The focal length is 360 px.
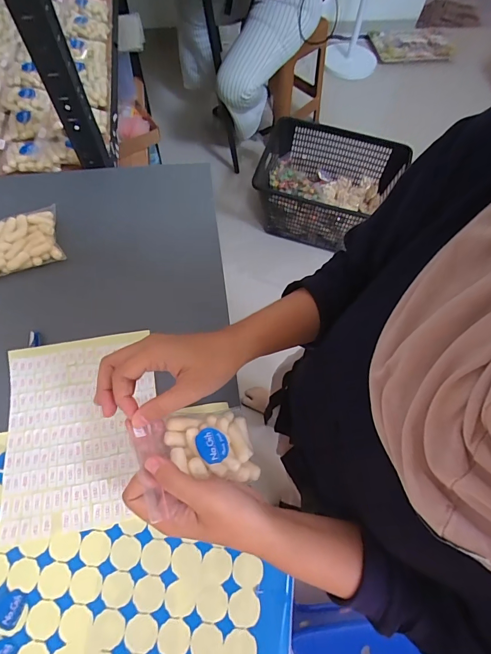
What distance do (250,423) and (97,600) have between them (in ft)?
3.276

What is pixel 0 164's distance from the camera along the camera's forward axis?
22.99 inches

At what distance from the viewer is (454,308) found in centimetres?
21.1

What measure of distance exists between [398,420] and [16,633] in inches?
15.07

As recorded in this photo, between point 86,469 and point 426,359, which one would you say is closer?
point 426,359

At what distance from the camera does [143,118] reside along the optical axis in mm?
1170

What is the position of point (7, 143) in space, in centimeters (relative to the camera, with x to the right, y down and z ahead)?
(-40.9, -31.5, 61.2)

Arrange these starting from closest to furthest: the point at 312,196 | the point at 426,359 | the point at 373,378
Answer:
the point at 426,359, the point at 373,378, the point at 312,196

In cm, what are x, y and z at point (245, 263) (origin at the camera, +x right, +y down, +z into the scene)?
(0.1, -33.7, 188.9)

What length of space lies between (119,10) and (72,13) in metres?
0.490

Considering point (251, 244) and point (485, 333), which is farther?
point (251, 244)

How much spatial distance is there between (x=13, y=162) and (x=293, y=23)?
53.35 inches

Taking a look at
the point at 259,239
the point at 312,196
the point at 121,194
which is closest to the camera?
the point at 121,194

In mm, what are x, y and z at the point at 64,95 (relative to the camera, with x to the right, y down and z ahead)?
(-243, -311, 477)

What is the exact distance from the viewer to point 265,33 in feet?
4.525

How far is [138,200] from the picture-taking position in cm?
61.6

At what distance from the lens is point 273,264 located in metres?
1.910

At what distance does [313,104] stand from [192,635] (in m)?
2.171

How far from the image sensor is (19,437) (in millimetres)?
393

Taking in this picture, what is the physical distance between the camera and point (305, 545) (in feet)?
0.875

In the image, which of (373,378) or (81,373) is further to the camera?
(81,373)

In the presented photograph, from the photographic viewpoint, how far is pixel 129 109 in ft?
3.935

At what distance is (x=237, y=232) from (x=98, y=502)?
1.586 m
